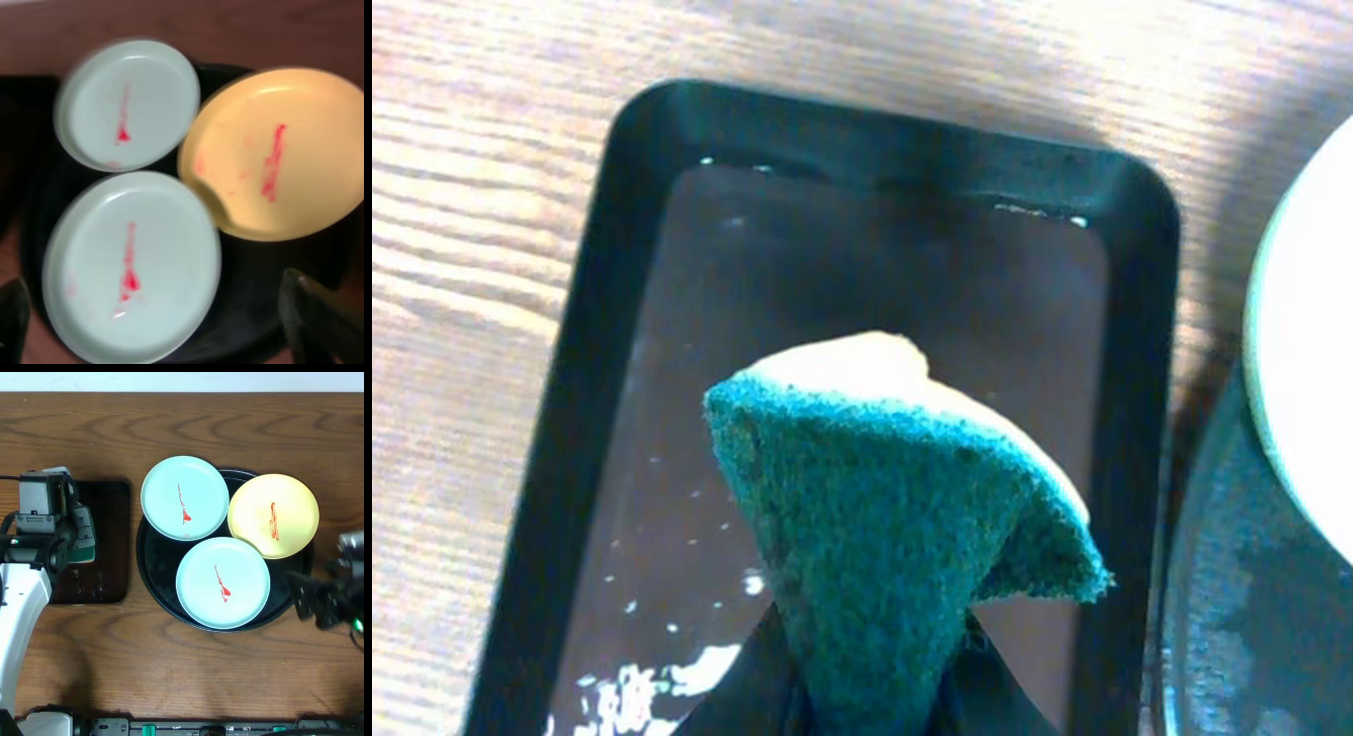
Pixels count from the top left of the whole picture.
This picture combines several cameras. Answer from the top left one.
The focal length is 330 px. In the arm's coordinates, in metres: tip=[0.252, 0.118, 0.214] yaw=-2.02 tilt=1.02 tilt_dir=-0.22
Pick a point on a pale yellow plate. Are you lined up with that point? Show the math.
Pale yellow plate: at (284, 151)
Spot straight below the gripper: (234, 353)
Error right in the image ≈ 0.073 m
Error up in the image ≈ 0.175 m
Image right, in the arm's axes = (cos(yaw), sin(yaw)) = (cos(-2.02), sin(-2.02)) = (-0.434, -0.901)
Image up, in the arm's axes = (-sin(yaw), cos(yaw)) = (0.901, -0.434)
Move = error right × image right + error up × image up = 0.073 × (-0.434, -0.901) + 0.175 × (0.901, -0.434) = (0.126, -0.142) m
Goal = tip + move = (0.252, 0.118) + (0.126, -0.142) = (0.378, -0.024) m
Distance to move = √(0.126² + (-0.142)²) = 0.190 m
Lined up (within 0.02 m)? 0.190 ≥ 0.02, so no
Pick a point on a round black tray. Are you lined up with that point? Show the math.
Round black tray: at (239, 293)
Spot straight below the gripper: (234, 353)
Error right in the image ≈ 0.010 m
Error up in the image ≈ 0.048 m
Image right, in the arm's axes = (cos(yaw), sin(yaw)) = (cos(-2.02), sin(-2.02)) = (-0.434, -0.901)
Image up, in the arm's axes = (-sin(yaw), cos(yaw)) = (0.901, -0.434)
Move = error right × image right + error up × image up = 0.010 × (-0.434, -0.901) + 0.048 × (0.901, -0.434) = (0.039, -0.030) m
Goal = tip + move = (0.252, 0.118) + (0.039, -0.030) = (0.291, 0.088) m
Distance to move = √(0.039² + (-0.030)²) = 0.049 m
Lined up (within 0.02 m)? 0.049 ≥ 0.02, so no
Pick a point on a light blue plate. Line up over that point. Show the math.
Light blue plate: at (133, 265)
Spot straight below the gripper: (234, 353)
Error right in the image ≈ -0.089 m
Error up in the image ≈ 0.080 m
Image right, in the arm's axes = (cos(yaw), sin(yaw)) = (cos(-2.02), sin(-2.02)) = (-0.434, -0.901)
Image up, in the arm's axes = (-sin(yaw), cos(yaw)) = (0.901, -0.434)
Move = error right × image right + error up × image up = -0.089 × (-0.434, -0.901) + 0.080 × (0.901, -0.434) = (0.111, 0.045) m
Goal = tip + move = (0.252, 0.118) + (0.111, 0.045) = (0.363, 0.163) m
Distance to move = √(0.111² + 0.045²) = 0.120 m
Lined up to begin with (within 0.02 m)? 0.120 ≥ 0.02, so no
